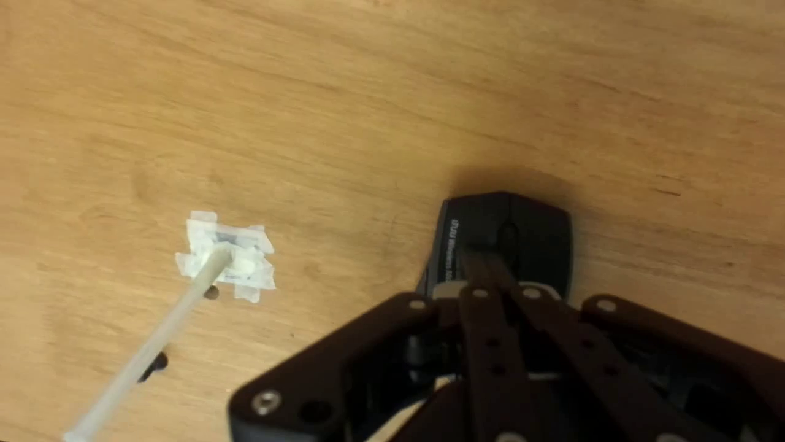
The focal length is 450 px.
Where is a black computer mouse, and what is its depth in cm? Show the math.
Location: (500, 221)
Edge pixels: (434, 243), (572, 246)
Size in the image = √((572 - 434)² + (246 - 243)²) = 138 px
Actual size ≈ 5.6 cm
Depth = focal length × actual size / size in the image = 450 × 5.6 / 138 = 18.3 cm
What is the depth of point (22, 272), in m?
0.234
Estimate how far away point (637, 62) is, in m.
0.173
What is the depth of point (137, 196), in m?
0.211
